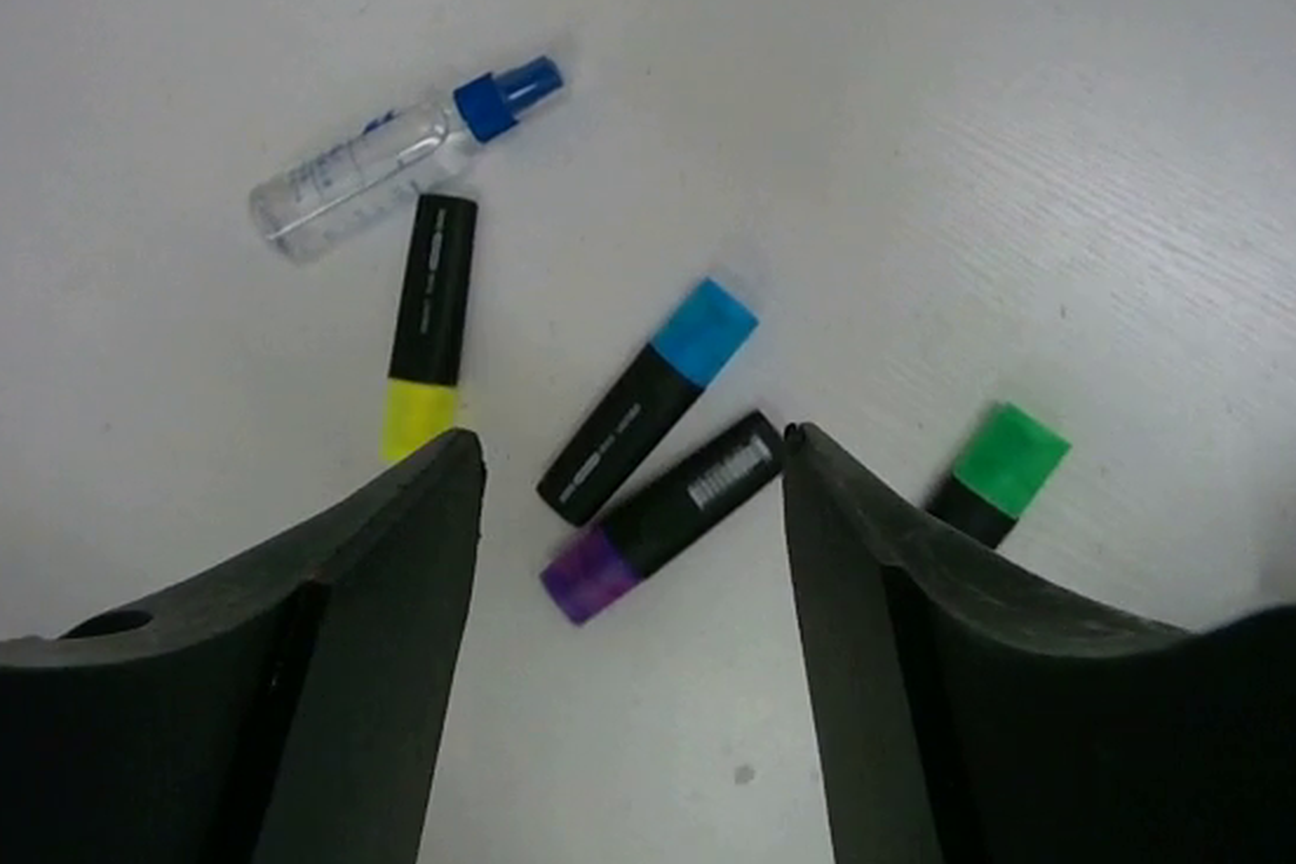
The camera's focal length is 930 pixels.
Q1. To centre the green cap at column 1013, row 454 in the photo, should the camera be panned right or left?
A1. right

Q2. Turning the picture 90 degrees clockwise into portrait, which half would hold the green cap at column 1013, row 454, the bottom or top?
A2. bottom

